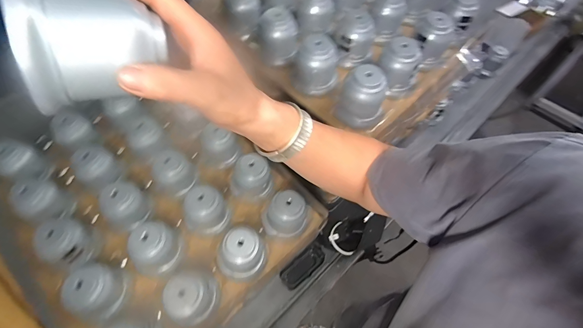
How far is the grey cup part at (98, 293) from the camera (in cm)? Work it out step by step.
Edges: (60, 289), (127, 289)
Real size ≈ 10.4 cm
Size in the image = 127 - 60 = 67 px
Focal length ≈ 300 px
Distance = focal length · real size / size in the image = 300 · 10.4 / 67 = 46.6 cm
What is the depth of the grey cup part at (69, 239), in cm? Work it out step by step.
Edges: (32, 243), (96, 243)
Real size ≈ 10.8 cm
Size in the image = 96 - 32 = 64 px
Distance = focal length · real size / size in the image = 300 · 10.8 / 64 = 50.6 cm
